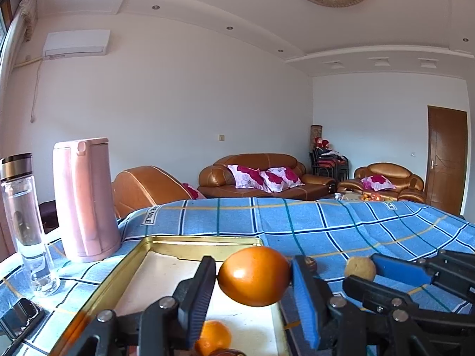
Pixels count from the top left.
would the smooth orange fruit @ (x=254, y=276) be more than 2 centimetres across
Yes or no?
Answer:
Yes
